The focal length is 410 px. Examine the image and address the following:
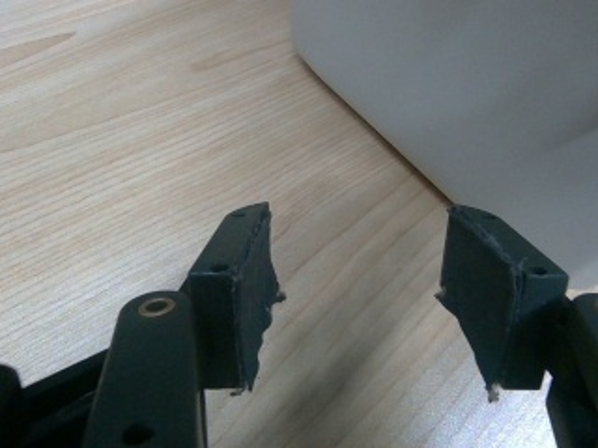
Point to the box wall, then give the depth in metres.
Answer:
(503, 92), 0.101 metres

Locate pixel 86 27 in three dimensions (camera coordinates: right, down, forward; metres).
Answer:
(-0.101, -0.094, 0.199)

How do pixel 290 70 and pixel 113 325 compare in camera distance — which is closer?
pixel 113 325

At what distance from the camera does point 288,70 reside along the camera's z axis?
0.608ft

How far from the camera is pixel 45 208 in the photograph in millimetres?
147

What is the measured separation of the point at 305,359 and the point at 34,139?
135 millimetres

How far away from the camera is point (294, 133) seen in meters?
0.166

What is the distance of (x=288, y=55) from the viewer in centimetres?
19.1

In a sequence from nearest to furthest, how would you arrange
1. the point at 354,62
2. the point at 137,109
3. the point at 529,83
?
1. the point at 529,83
2. the point at 354,62
3. the point at 137,109

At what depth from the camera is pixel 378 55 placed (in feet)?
0.445

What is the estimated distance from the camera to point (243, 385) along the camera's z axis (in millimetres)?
79

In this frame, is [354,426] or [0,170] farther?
[0,170]

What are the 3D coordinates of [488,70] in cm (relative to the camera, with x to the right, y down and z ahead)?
(4.9, -4.0, 10.2)

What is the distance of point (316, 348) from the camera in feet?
0.402

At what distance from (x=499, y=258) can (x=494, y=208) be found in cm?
5.9

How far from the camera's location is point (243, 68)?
0.609ft

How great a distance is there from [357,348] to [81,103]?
0.148 metres

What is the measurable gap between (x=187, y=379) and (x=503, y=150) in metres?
0.100
